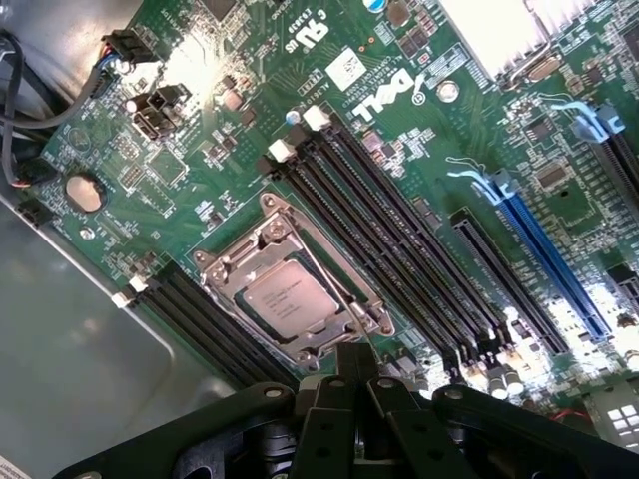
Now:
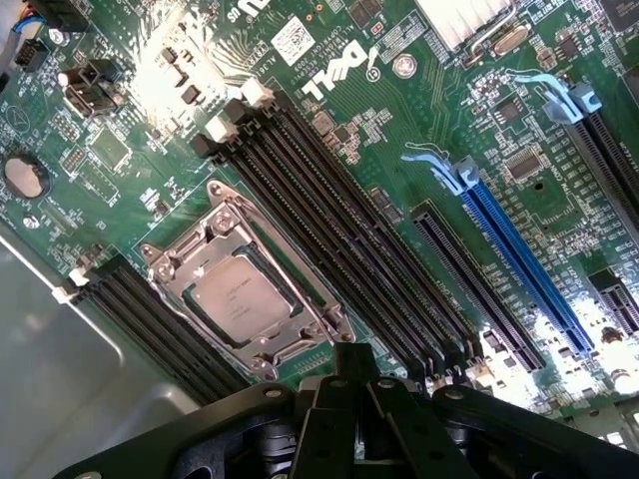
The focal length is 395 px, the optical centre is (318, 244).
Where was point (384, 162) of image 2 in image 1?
[426, 174]
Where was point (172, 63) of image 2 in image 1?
[231, 89]
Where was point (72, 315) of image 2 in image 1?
[126, 318]
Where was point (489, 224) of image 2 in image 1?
[521, 227]
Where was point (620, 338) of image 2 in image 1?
[633, 323]
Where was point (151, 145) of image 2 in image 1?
[207, 162]
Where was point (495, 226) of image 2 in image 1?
[526, 228]
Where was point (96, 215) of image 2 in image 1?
[151, 225]
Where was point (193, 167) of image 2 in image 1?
[247, 181]
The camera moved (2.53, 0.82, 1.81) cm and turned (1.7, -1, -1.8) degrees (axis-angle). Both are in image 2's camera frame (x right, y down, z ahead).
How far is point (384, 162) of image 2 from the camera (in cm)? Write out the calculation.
Match in image 1: (426, 174)
Lens distortion: small
Without the rotation = (426, 174) rotated by (-1.7, 1, 1.8) degrees = (435, 189)
Disparity in x = 435 - 384 = 51 px
Pixels from centre = 435 - 318 = 117 px
Depth = (focal length · move right - pixels from centre · move ahead) / disparity = (395 · 2.53 - 117 · 1.81) / 51 = (999.35 - 211.77) / 51 = 787.58 / 51 = 15.4 cm
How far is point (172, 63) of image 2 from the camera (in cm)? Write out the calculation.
Match in image 1: (231, 89)
Lens distortion: small
Without the rotation = (231, 89) rotated by (-1.7, 1, 1.8) degrees = (244, 100)
Disparity in x = 244 - 172 = 72 px
Pixels from centre = 244 - 318 = -74 px
Depth = (focal length · move right - pixels from centre · move ahead) / disparity = (395 · 2.53 - (-74) · 1.81) / 72 = (999.35 - (-133.94)) / 72 = 1133.29 / 72 = 15.7 cm
